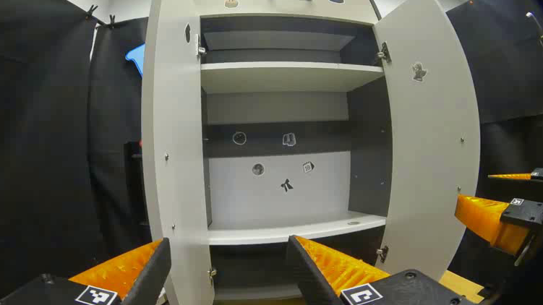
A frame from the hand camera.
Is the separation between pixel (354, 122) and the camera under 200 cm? Yes.
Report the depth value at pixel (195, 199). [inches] About 16.0 in.
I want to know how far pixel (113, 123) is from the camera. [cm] About 93.8 cm.
